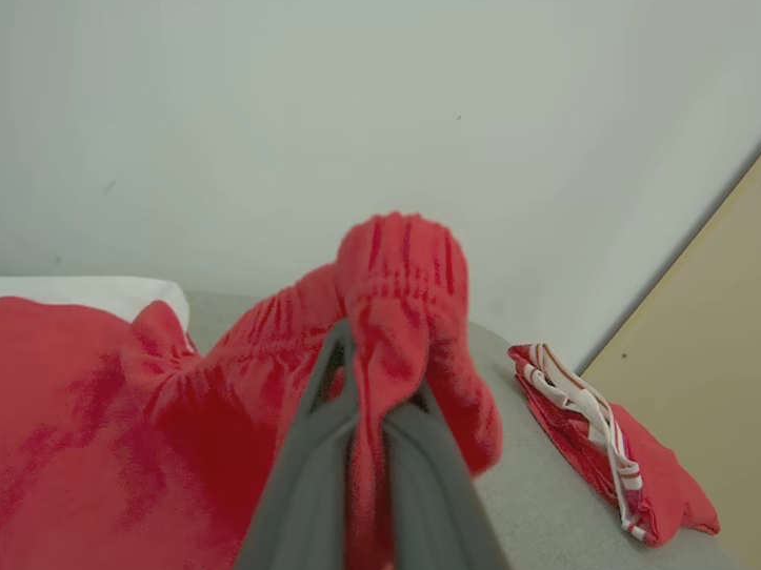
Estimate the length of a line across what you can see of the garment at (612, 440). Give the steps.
True span ≈ 6.8 cm
Edge pixels: (576, 470), (636, 421)
Span in the image = √((636 - 576)² + (470 - 421)²) = 77 px
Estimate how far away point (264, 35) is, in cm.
50.0
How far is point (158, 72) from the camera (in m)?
0.471
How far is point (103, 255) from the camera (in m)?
0.538
